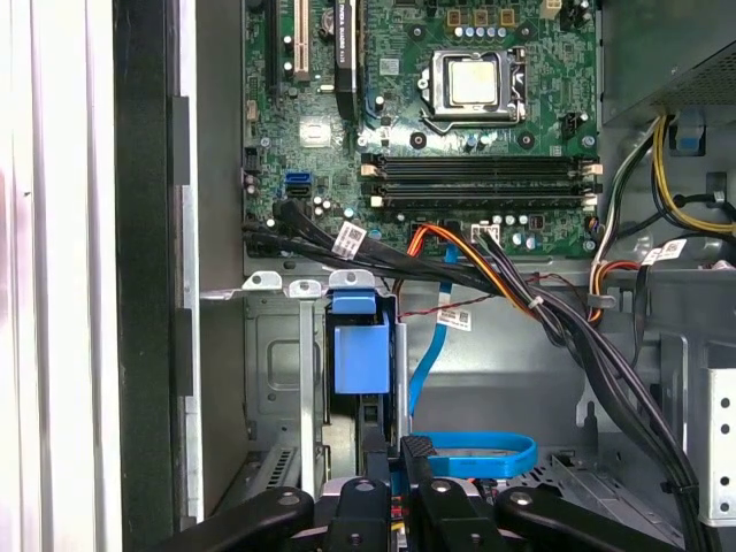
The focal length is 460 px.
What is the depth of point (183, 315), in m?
0.16
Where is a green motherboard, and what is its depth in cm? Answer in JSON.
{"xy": [451, 115], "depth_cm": 31.3}
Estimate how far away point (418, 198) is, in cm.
29.4
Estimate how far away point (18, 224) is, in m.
0.34
